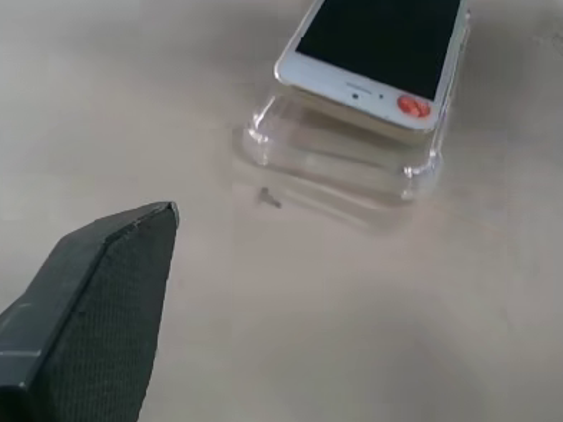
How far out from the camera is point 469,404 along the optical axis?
12.0 cm

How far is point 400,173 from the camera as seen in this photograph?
0.176 metres

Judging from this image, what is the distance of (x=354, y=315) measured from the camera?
13.7cm

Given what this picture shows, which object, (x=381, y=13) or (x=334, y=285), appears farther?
(x=381, y=13)

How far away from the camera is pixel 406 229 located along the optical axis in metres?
0.160

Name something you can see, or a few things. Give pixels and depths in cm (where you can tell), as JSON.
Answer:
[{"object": "white smartphone", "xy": [378, 23], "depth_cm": 19.9}, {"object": "clear plastic phone case", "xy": [333, 152]}]

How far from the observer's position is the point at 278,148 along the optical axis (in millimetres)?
178

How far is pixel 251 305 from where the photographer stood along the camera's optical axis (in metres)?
0.136

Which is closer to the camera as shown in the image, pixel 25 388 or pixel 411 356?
pixel 25 388

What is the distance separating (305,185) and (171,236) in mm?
75

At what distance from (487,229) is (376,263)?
3.8 cm

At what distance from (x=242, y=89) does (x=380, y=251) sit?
0.079 meters

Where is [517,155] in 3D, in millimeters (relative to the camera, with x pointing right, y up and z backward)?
(81, 19, -186)

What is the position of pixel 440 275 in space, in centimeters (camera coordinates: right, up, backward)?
(4.3, -1.7, -15.0)

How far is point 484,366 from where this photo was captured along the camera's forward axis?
12.8 centimetres

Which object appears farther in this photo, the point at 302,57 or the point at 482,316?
the point at 302,57

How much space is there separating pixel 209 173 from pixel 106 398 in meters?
0.102

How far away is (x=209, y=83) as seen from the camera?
0.643 ft
